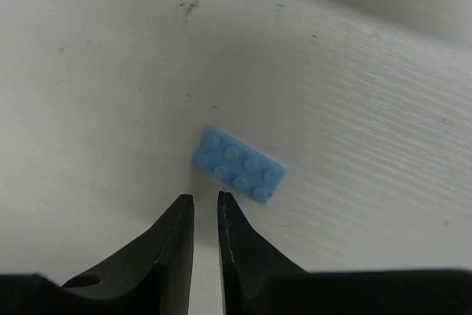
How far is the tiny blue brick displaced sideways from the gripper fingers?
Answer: right 0.8 cm
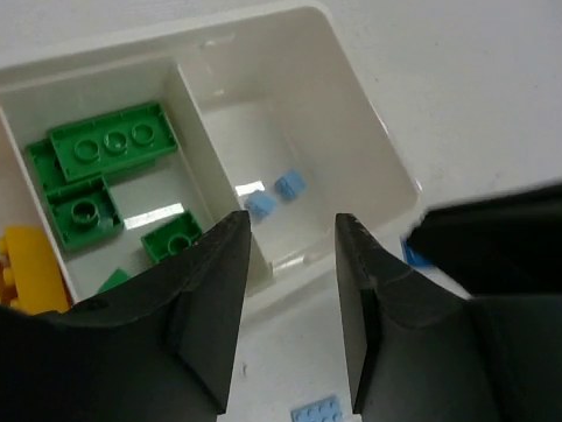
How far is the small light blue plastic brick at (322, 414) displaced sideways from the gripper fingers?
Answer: right 1.0 cm
